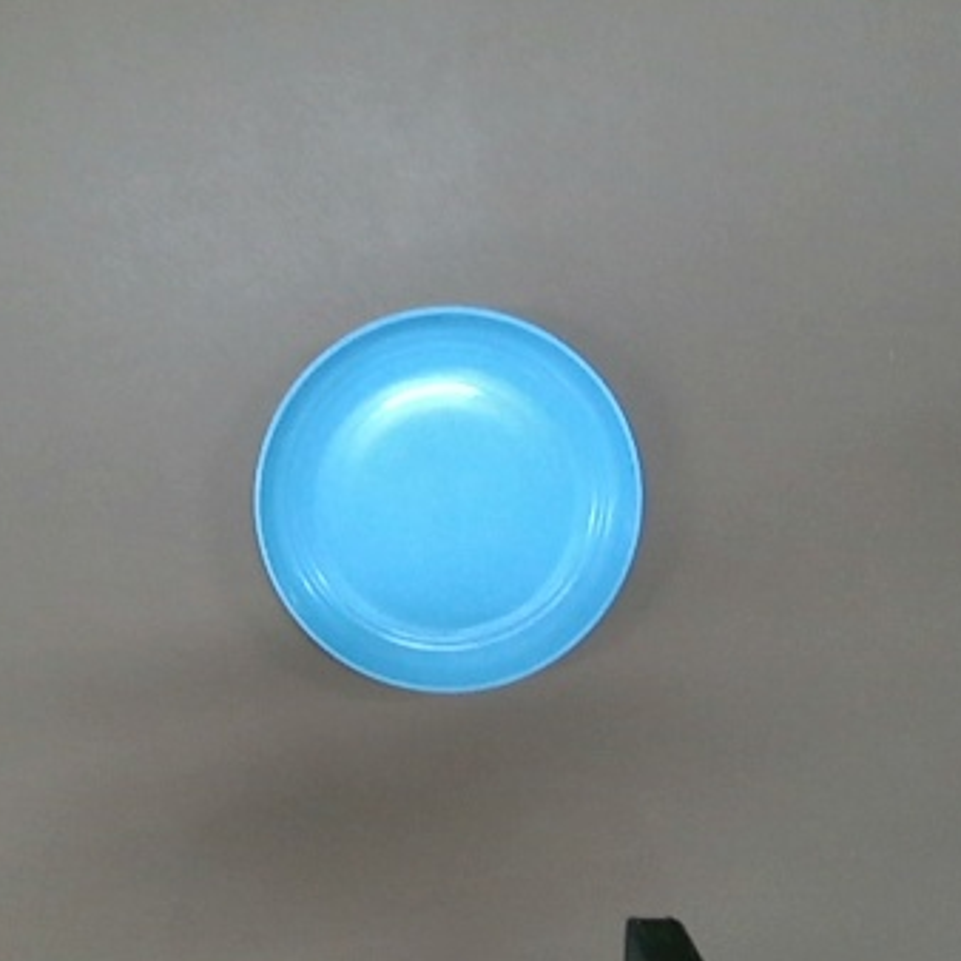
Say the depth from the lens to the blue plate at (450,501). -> 57.9 cm
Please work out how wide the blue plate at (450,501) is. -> 19.7 cm
